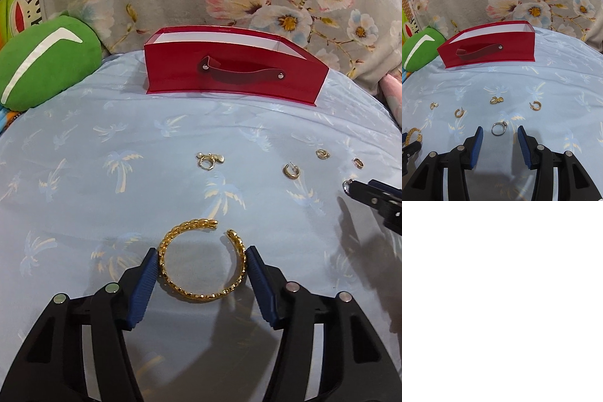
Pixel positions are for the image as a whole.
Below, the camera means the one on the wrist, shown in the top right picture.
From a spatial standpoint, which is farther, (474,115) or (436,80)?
(436,80)

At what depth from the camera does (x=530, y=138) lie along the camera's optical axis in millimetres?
83

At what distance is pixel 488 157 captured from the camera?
113 mm

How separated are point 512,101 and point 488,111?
4.4cm

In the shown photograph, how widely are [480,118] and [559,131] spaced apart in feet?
0.413

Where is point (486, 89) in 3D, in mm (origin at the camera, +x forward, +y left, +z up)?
(201, 33, 22)

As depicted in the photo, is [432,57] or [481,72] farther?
[432,57]

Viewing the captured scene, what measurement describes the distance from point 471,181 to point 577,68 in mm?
376

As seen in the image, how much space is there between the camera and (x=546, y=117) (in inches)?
5.63

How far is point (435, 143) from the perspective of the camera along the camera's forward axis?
0.129 meters

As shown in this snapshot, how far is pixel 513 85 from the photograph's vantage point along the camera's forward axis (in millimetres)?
199

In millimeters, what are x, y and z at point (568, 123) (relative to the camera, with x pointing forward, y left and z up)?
(129, -105, -36)

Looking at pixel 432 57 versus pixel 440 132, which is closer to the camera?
pixel 440 132

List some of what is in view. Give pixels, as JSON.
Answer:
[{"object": "silver ring", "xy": [499, 129]}]

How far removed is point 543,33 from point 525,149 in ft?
1.730

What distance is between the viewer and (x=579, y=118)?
0.426 ft

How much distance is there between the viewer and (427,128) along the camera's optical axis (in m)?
0.150

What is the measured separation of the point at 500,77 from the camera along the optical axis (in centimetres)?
22.0
